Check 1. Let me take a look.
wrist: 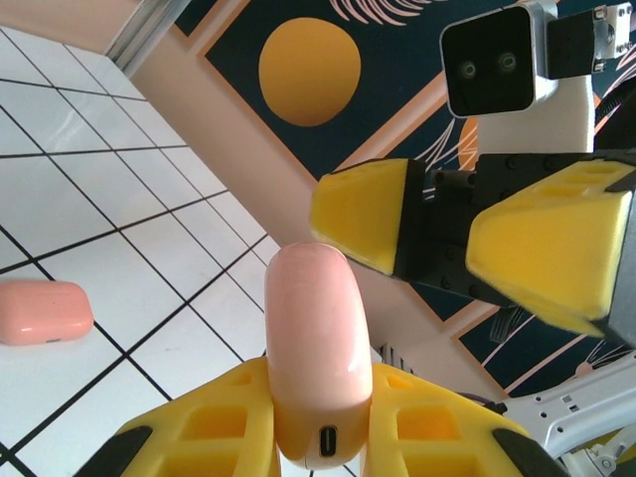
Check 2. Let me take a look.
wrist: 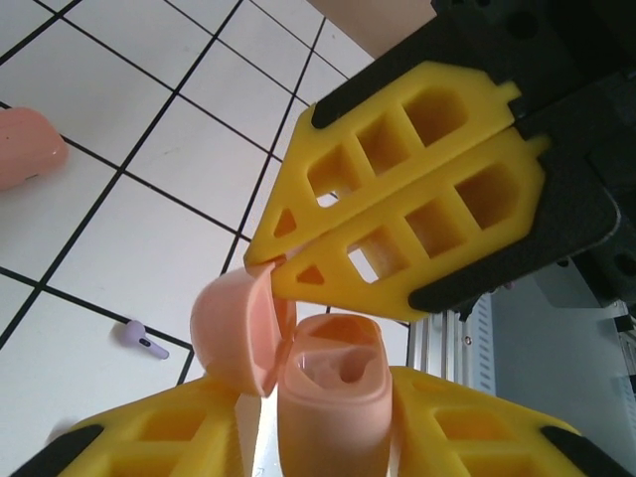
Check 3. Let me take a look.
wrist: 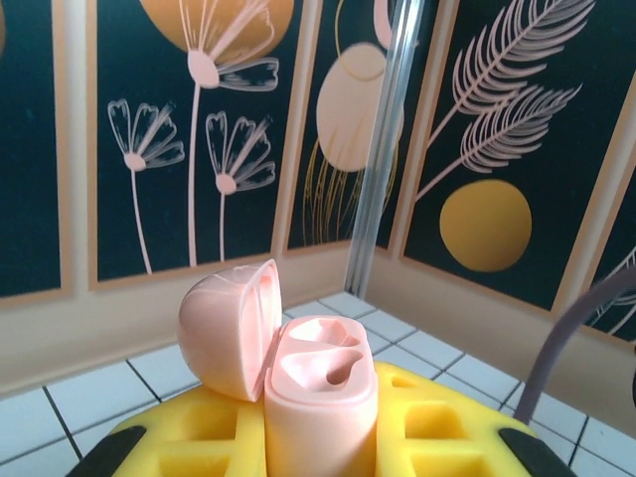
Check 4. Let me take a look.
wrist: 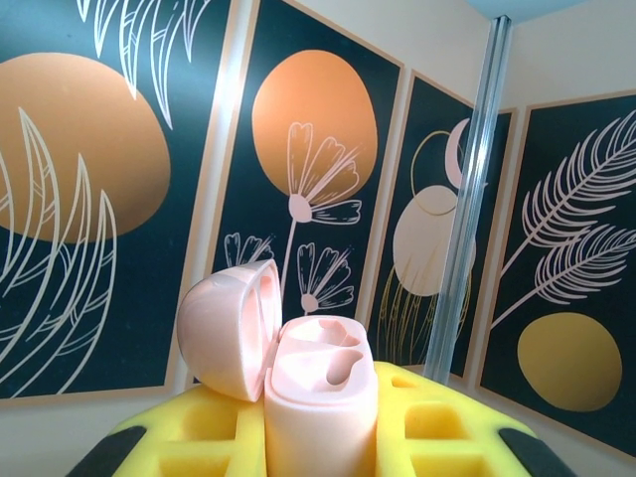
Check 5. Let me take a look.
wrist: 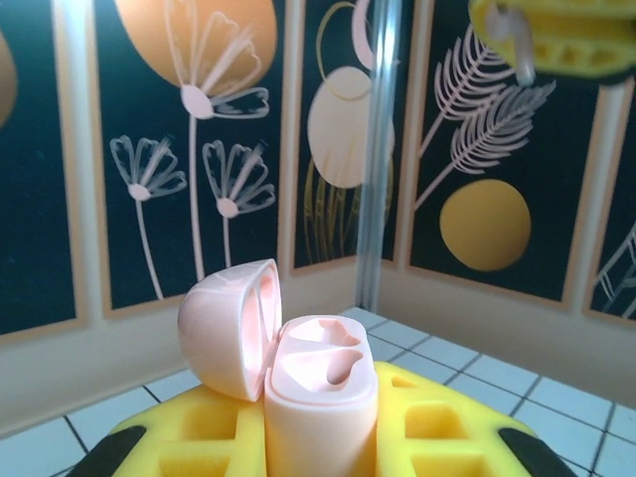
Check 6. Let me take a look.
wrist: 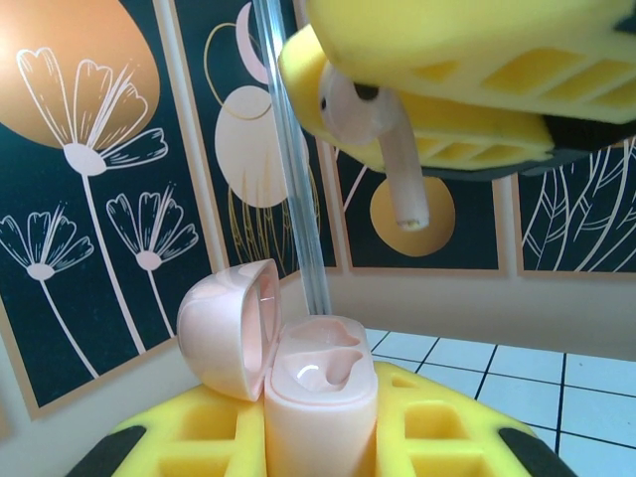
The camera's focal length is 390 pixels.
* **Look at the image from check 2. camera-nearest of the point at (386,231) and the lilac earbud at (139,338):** The point at (386,231).
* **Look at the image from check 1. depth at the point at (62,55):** 53.2cm.
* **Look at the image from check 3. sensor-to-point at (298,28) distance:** 63.8cm.
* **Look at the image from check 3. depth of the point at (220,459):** 5.8cm.
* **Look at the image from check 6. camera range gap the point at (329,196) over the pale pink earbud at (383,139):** 81.2cm.
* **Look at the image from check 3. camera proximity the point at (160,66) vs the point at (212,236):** The point at (160,66).
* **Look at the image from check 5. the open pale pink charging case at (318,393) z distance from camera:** 6.5cm.
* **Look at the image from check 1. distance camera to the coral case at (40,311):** 25.1cm.
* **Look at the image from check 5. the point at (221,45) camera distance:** 60.0cm.
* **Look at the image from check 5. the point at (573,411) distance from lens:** 55.9cm.
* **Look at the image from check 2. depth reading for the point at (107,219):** 27.0cm.
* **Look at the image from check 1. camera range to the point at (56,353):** 26.4cm.
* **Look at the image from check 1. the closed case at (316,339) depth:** 7.0cm.
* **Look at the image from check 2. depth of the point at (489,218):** 8.0cm.
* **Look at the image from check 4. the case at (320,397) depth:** 6.4cm.
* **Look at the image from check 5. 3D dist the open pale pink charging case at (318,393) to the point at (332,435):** 0.7cm.
